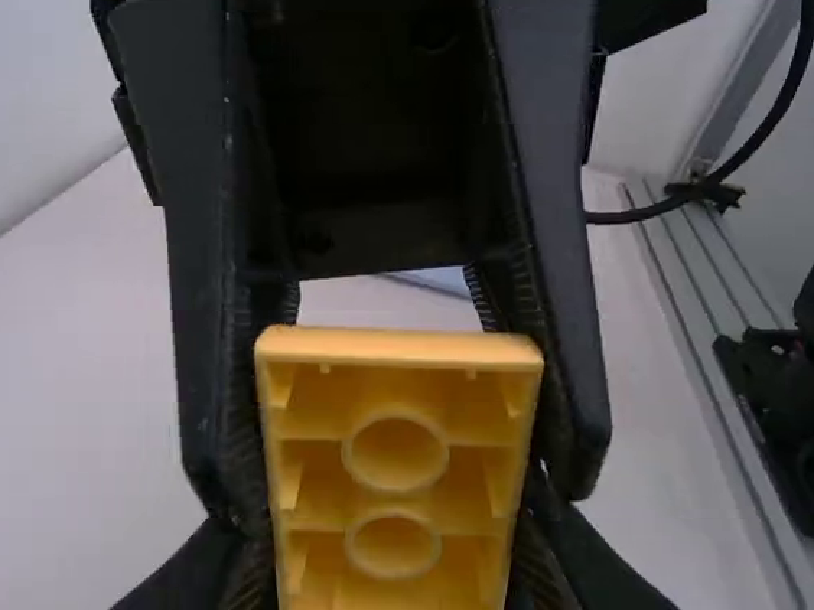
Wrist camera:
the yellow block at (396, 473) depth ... 6.9 centimetres.
